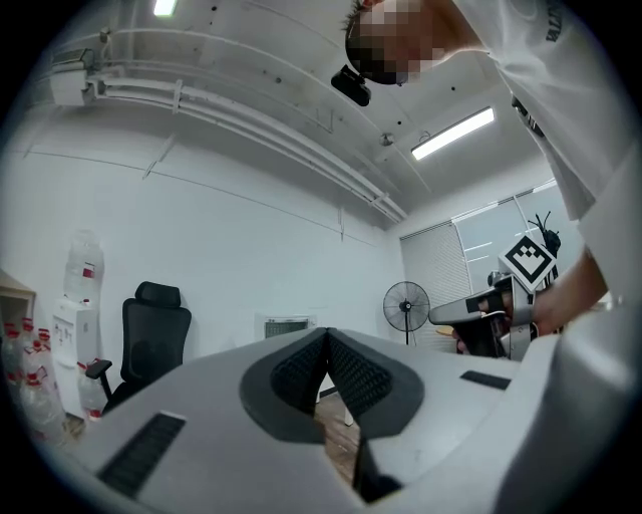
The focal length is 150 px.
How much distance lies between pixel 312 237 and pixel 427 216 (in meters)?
2.255

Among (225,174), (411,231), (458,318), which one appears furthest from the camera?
(411,231)

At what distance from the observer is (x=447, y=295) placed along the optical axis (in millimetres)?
1995

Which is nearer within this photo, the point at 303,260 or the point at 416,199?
the point at 303,260

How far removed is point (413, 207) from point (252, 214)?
2932 mm

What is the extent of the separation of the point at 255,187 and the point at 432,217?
9.596ft

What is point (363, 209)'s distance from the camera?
2856 mm

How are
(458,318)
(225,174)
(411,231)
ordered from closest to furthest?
(458,318)
(225,174)
(411,231)

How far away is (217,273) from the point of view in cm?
114.2

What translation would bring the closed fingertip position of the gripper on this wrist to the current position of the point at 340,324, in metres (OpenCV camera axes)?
(0.199, 0.813, 1.701)

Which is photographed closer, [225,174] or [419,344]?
[225,174]

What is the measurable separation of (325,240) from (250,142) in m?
1.733

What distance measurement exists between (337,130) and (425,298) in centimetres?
313.2

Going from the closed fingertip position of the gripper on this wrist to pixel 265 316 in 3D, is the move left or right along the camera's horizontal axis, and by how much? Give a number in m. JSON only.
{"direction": "left", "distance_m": 0.386}

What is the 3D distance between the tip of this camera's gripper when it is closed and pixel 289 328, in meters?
1.003

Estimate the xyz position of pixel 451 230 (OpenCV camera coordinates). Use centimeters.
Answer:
(216.7, -44.2, 210.7)

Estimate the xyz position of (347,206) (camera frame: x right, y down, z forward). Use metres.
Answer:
(0.408, -0.875, 2.550)

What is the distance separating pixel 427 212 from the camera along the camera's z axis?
250.4 centimetres

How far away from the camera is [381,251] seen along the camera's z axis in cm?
284.2

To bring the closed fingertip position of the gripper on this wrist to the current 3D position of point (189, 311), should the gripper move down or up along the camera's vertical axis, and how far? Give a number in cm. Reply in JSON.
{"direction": "down", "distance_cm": 36.8}

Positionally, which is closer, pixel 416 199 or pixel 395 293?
pixel 395 293

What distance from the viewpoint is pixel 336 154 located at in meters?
2.452

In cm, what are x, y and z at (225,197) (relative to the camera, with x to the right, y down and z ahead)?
(-100.5, -60.1, 132.1)

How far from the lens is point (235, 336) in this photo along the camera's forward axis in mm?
1098

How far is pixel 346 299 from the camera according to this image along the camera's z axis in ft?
6.482

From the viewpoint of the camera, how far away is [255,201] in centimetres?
152.2

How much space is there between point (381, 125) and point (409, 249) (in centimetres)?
227.1
